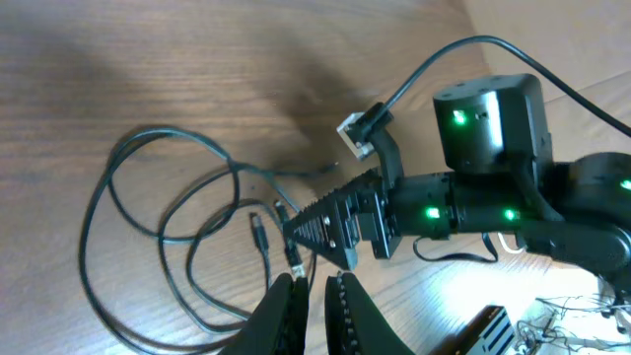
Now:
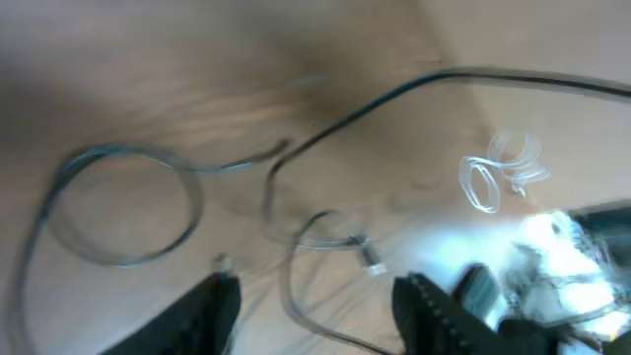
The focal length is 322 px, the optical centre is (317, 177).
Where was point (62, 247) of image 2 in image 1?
[115, 212]
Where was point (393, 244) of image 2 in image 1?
[415, 269]
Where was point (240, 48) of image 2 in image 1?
[300, 55]
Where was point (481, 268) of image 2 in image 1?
[497, 310]
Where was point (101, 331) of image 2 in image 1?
[134, 298]
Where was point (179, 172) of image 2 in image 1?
[228, 162]
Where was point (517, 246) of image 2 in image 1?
[539, 296]
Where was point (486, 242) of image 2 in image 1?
[508, 286]
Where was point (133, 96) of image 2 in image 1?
[199, 84]
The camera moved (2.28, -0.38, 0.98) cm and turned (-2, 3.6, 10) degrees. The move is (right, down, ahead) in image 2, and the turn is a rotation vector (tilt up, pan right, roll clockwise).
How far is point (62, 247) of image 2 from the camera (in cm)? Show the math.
In image 1: (115, 212)
Lens distortion: small
With the camera's turn undone = (115, 212) rotated by (2, -3.6, -10) degrees = (96, 240)
Parallax in x = 96 - 62 = 34 px
Pixels from centre = 96 - 317 = -221 px
Depth = (focal length * move right - pixels from centre * move ahead) / parallax = (322 * 2.28 - (-221) * 0.98) / 34 = (734.16 - (-216.58)) / 34 = 950.74 / 34 = 28.0 cm
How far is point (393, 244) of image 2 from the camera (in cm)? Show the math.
In image 1: (415, 269)
Lens distortion: small
With the camera's turn undone = (415, 269) rotated by (2, -3.6, -10) degrees = (406, 239)
Parallax in x = 406 - 393 = 13 px
Pixels from centre = 406 - 317 = 89 px
Depth = (focal length * move right - pixels from centre * move ahead) / parallax = (322 * 2.28 - 89 * 0.98) / 13 = (734.16 - 87.22) / 13 = 646.94 / 13 = 49.8 cm
